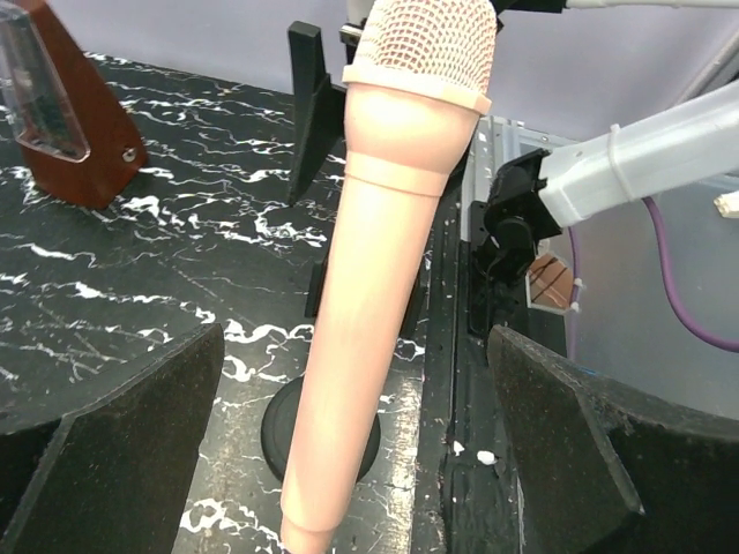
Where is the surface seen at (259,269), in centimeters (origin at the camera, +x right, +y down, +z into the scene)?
(-11.4, -1.3, 50.7)

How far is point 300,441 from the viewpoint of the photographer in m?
0.187

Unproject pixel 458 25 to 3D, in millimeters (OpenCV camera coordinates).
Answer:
(30, -79, 138)

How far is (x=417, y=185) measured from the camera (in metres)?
0.148

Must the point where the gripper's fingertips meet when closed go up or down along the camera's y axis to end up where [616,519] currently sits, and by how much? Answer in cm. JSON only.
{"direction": "down", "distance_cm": 2.3}

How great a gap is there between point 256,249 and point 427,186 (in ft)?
1.303

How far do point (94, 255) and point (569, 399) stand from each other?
1.696 feet

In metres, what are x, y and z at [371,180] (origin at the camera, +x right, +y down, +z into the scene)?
(0.003, -0.033, 0.149)

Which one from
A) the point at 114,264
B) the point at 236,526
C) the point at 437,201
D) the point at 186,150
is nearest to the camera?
the point at 437,201

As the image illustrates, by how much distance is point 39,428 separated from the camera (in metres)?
0.065

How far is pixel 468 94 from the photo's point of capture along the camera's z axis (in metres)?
0.135

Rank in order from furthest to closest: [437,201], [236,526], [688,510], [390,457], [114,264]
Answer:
1. [114,264]
2. [390,457]
3. [236,526]
4. [437,201]
5. [688,510]

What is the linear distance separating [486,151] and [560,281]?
9.26 inches

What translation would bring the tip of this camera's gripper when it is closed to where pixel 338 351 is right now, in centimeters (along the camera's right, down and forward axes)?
(-0.6, 0.8, 1.9)

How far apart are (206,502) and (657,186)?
18.22 inches

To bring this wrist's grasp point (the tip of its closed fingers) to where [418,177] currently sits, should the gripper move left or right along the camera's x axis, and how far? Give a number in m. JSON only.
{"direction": "right", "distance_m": 0.021}

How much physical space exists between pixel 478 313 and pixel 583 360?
0.423 feet

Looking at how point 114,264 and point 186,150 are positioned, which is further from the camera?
point 186,150

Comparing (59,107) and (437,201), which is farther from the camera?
(59,107)

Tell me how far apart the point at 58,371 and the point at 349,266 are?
389 millimetres

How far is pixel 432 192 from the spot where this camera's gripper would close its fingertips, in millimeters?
55

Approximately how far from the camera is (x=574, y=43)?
610mm

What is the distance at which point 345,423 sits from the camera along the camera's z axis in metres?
0.178

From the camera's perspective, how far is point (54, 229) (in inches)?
19.54

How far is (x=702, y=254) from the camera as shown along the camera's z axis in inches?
24.75

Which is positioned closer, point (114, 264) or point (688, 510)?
point (688, 510)

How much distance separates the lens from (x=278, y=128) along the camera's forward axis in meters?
0.635
